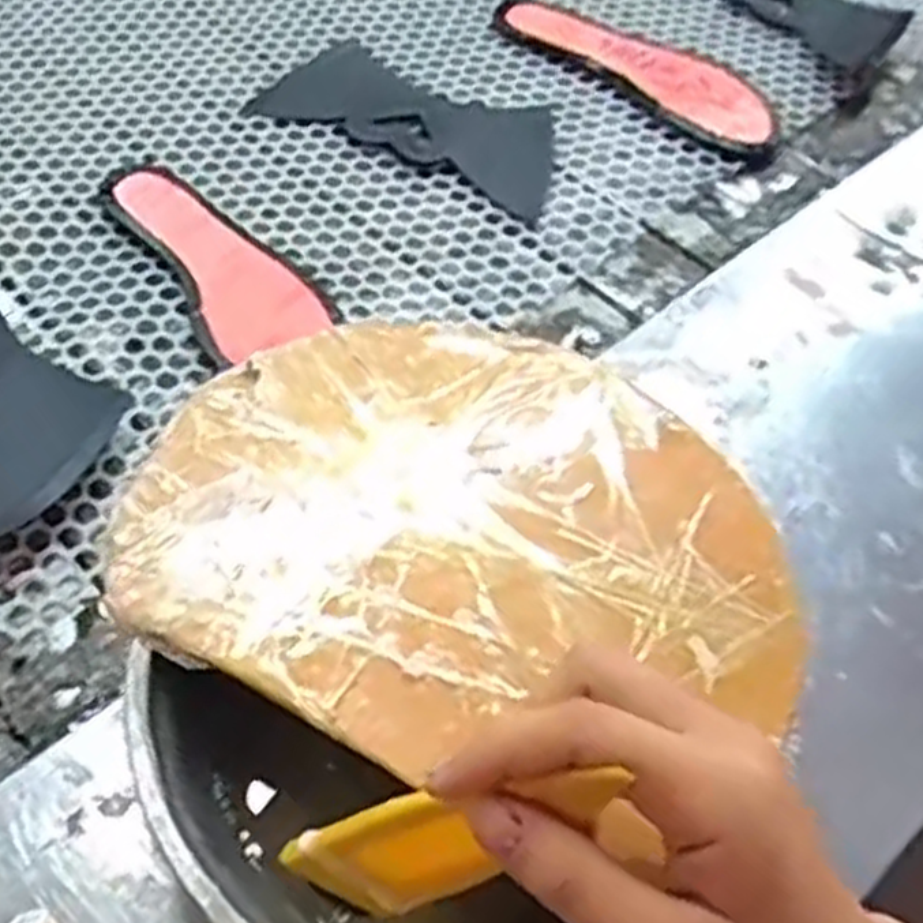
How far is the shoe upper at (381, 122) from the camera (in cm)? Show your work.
Edge pixels: (261, 91), (545, 201)
Real span ≈ 20.4 cm
Span in pixels = √((545 − 261)² + (201 − 91)²) = 305 px
Focal length ≈ 1070 px
Distance = focal length × real span ÷ span in pixels = 1070 × 20.4 ÷ 305 = 71.6 cm
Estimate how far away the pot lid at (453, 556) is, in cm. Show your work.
Edge pixels: (181, 405), (790, 725)
Real span ≈ 25.7 cm
Span in pixels = √((790 − 181)² + (725 − 405)²) = 688 px
Distance = focal length × real span ÷ span in pixels = 1070 × 25.7 ÷ 688 = 40.0 cm
